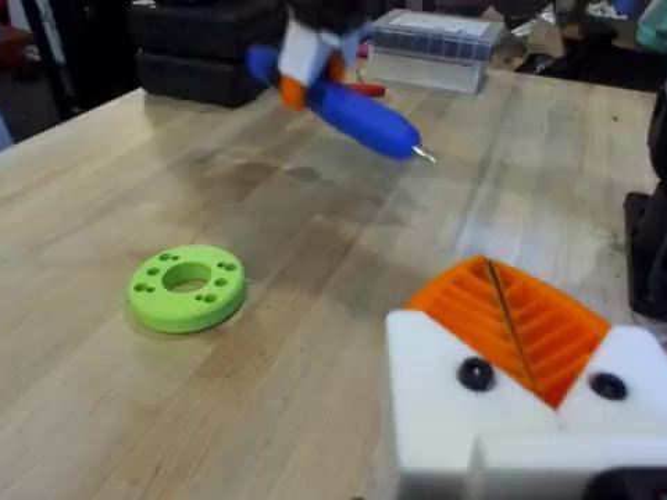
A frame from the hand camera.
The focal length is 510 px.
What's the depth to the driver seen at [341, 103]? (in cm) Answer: 48.5
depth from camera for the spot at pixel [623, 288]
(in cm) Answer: 42.9
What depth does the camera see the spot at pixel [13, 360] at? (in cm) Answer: 36.9
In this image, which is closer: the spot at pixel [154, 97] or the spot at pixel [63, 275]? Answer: spot at pixel [63, 275]
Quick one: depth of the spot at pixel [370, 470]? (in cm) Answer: 29.9
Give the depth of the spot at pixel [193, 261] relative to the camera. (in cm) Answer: 42.4
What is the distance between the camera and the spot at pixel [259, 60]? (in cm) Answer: 52.1
